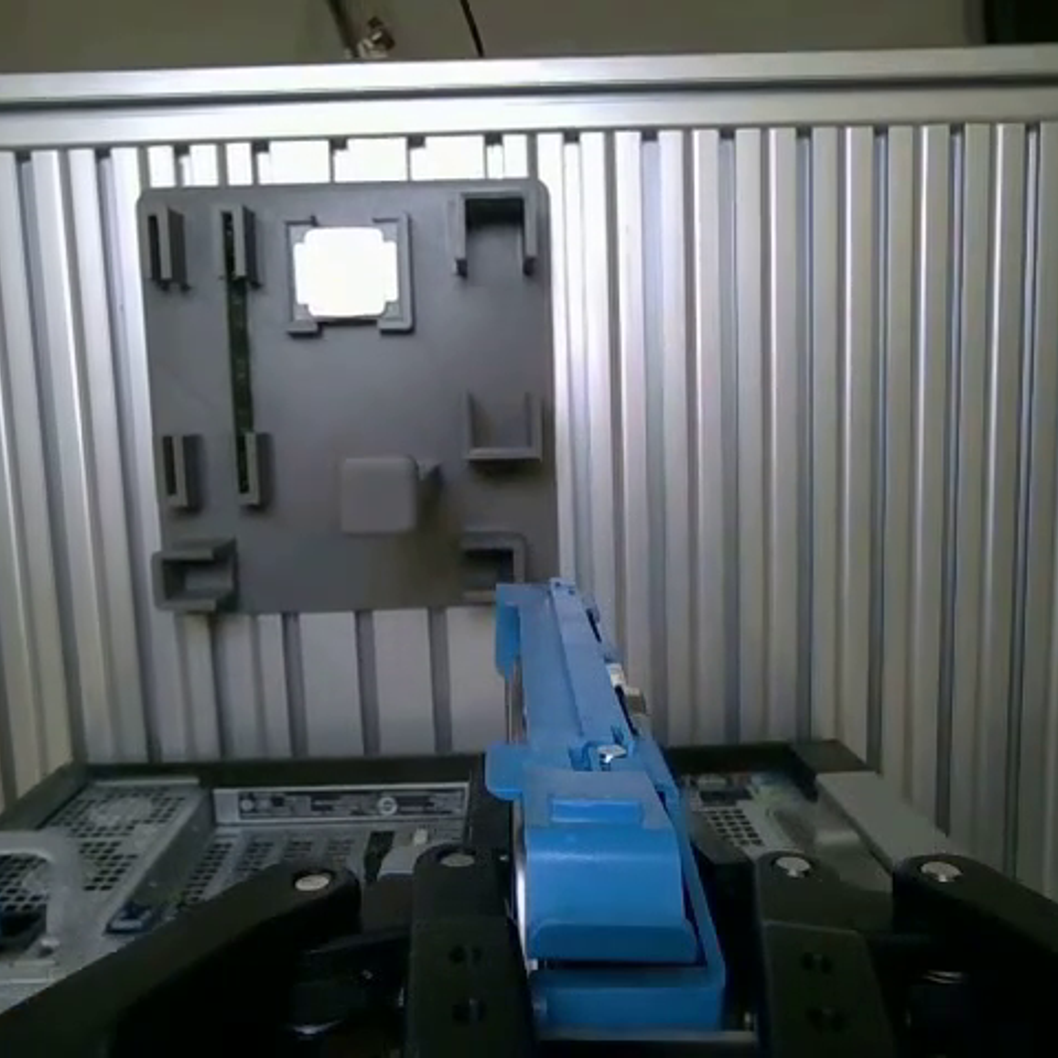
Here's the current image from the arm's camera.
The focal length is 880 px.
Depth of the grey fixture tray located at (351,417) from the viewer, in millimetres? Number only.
448
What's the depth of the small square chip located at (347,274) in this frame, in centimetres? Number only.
43.0
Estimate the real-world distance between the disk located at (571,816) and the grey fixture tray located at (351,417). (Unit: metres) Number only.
0.355
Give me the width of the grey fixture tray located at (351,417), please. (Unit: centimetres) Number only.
20.3
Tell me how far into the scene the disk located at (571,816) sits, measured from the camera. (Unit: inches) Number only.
4.7
